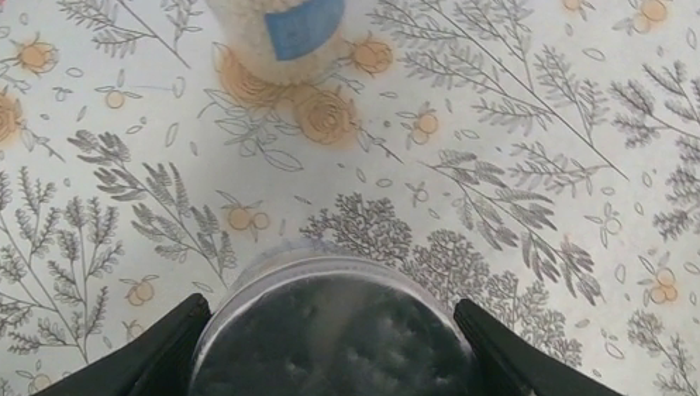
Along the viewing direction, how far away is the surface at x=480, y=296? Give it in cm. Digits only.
30.2
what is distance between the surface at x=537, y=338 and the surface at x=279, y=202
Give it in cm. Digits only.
14.6
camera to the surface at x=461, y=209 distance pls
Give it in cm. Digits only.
30.6
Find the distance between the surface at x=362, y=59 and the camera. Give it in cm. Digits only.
31.4
